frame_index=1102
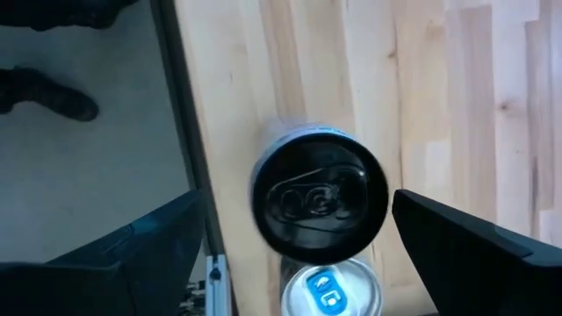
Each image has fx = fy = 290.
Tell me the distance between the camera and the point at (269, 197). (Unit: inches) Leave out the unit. 4.5
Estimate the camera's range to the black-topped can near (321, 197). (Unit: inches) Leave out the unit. 4.5
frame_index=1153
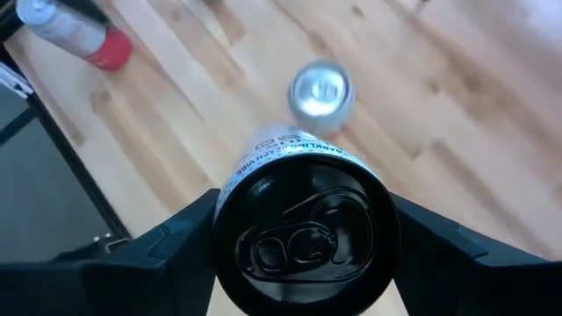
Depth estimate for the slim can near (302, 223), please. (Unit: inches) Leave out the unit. 3.3
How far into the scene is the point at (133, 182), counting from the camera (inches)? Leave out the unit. 16.4
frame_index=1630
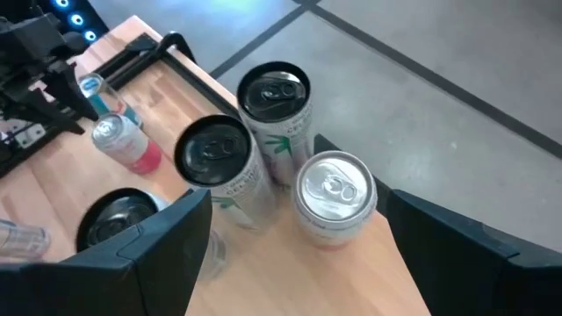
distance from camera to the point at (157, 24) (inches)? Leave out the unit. 82.0
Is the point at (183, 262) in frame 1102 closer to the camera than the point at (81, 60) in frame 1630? yes
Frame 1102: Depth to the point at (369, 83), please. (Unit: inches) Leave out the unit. 10.2
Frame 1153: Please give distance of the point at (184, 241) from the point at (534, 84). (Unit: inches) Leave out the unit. 17.8
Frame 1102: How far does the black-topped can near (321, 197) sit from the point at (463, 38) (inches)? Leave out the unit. 9.4
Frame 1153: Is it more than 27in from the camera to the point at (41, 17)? no
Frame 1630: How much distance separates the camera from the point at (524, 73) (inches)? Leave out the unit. 58.9
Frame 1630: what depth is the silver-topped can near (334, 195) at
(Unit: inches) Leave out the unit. 8.1
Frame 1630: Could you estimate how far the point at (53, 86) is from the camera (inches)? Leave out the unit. 15.0
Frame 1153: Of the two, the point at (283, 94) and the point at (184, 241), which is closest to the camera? point at (184, 241)
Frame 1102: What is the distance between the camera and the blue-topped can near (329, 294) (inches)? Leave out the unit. 5.6
